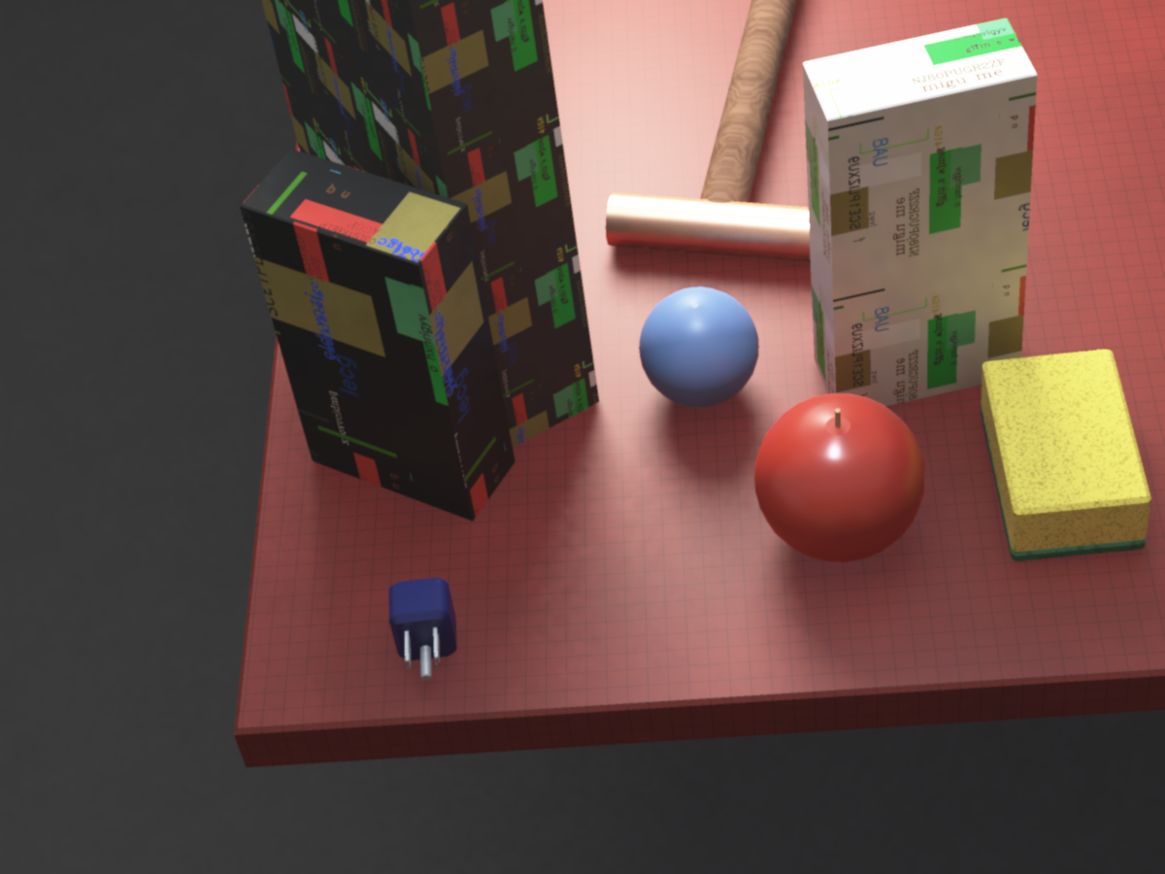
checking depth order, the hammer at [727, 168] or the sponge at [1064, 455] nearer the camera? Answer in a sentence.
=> In the comparison between the hammer at [727, 168] and the sponge at [1064, 455], the closer to the camera is the sponge.
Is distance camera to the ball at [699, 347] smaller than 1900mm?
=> yes
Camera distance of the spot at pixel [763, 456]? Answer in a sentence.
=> In this image, the depth of the spot at pixel [763, 456] is roughly 1050mm.
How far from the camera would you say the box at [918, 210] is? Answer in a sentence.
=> The z-distance from the camera to the box at [918, 210] is 1040mm.
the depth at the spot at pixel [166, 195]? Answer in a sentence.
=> In this image, the depth of the spot at pixel [166, 195] is roughly 2633mm.
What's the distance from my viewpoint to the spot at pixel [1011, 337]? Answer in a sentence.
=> Looking through the camera, the spot at pixel [1011, 337] is about 1114mm away.
